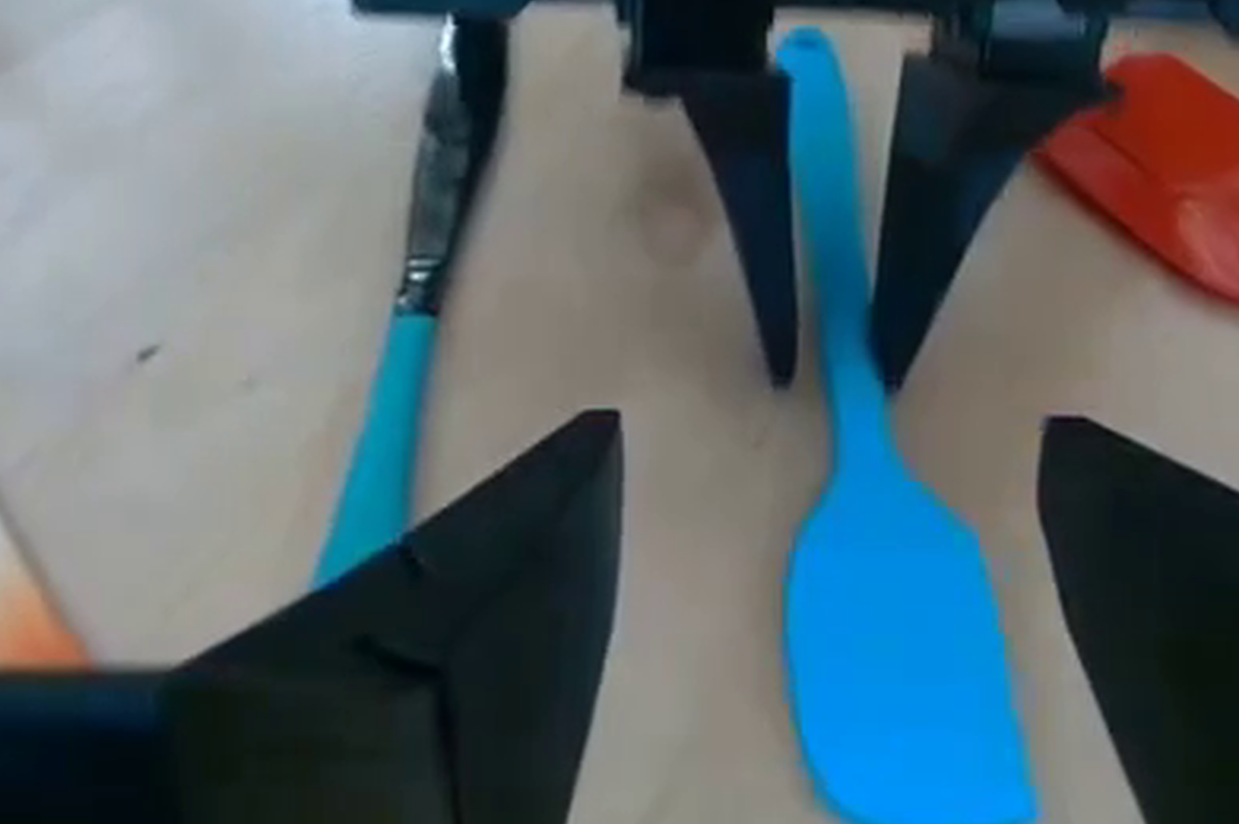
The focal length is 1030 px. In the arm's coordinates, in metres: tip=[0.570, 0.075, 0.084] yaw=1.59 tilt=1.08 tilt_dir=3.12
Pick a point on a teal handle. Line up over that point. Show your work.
Teal handle: at (388, 407)
Going straight down, the gripper lands at: (767, 740)
Gap right in the image ~ -0.078 m
Gap up in the image ~ 0.062 m
Image right, in the arm's axes = (cos(yaw), sin(yaw)) = (cos(1.59), sin(1.59)) = (-0.019, 1.000)
Image up, in the arm's axes = (-sin(yaw), cos(yaw)) = (-1.000, -0.019)
Move = gap right * image right + gap up * image up = -0.078 * (-0.019, 1.000) + 0.062 * (-1.000, -0.019) = (-0.061, -0.079) m
Target = tip + move = (0.570, 0.075) + (-0.061, -0.079) = (0.509, -0.004) m
Distance to move = sqrt((-0.061)**2 + (-0.079)**2) = 0.100 m
Already lined up (within 0.02 m)? 0.100 >= 0.02, so no
